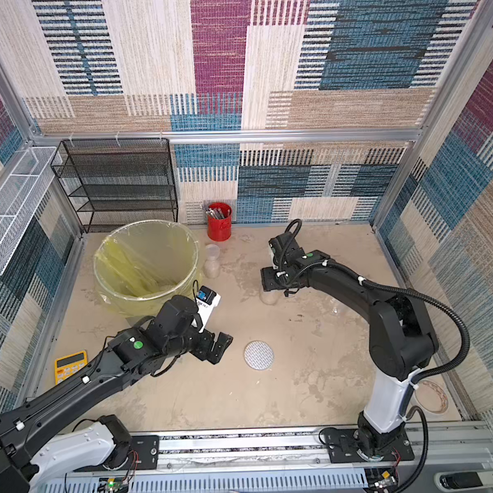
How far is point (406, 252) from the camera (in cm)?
109.2
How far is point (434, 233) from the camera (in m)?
0.952
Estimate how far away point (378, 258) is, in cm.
113.8
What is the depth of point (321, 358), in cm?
90.0
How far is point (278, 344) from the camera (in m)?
0.921
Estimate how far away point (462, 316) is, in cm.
84.7
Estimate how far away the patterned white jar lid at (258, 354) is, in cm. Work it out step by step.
Real size ~ 8.3 cm
Endpoints: (258, 339), (258, 369)
Size in the image = 369 - 339 = 30 px
Focal length ~ 310 px
Distance = focal length * real size / size in the image = 310 * 8.3 / 30 = 85.8 cm
